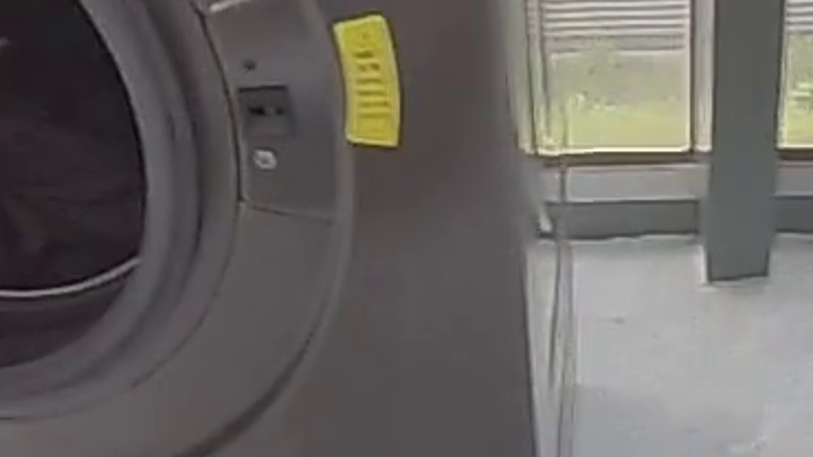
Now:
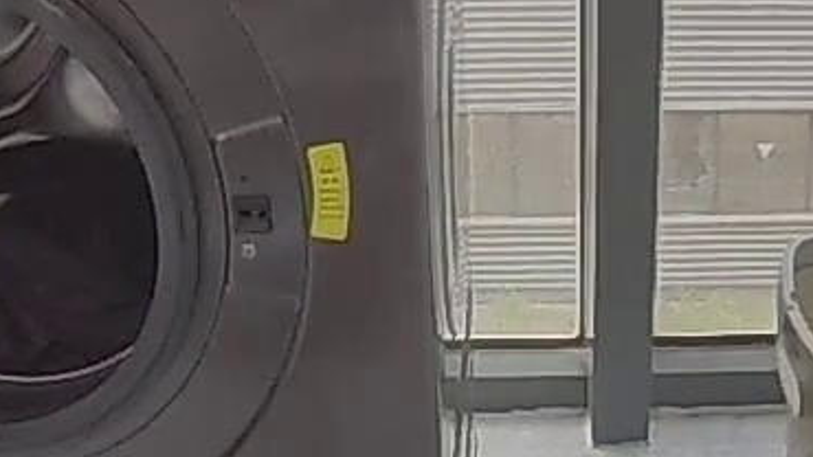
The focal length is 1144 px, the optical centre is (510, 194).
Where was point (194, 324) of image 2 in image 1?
[203, 246]
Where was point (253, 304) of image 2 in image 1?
[277, 222]
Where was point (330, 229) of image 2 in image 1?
[371, 130]
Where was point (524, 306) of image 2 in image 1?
[625, 116]
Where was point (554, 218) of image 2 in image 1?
out of view
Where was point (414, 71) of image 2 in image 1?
out of view
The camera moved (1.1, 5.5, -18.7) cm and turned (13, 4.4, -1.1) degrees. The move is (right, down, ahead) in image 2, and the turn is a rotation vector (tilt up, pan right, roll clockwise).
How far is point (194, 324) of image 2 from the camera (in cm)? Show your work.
Same point in image 1: (203, 246)
Lens distortion: small
Corrected for the turn = (203, 246) rotated by (-13, -4.4, 1.1) degrees = (89, 511)
Disparity in y = 511 − 324 = 187 px
Pixels from centre = 511 − 194 = 317 px
Depth = (focal length × move down − pixels from centre × move ahead) / disparity = (1144 × 5.5 − 317 × (-18.7)) / 187 = (6292 − (-5927.9)) / 187 = 12219.9 / 187 = 65.3 cm
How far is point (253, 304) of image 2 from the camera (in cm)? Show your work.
Same point in image 1: (277, 222)
Lens distortion: small
Corrected for the turn = (277, 222) rotated by (-13, -4.4, 1.1) degrees = (171, 485)
Disparity in y = 485 − 304 = 181 px
Pixels from centre = 485 − 194 = 291 px
Depth = (focal length × move down − pixels from centre × move ahead) / disparity = (1144 × 5.5 − 291 × (-18.7)) / 181 = (6292 − (-5441.7)) / 181 = 11733.7 / 181 = 64.8 cm
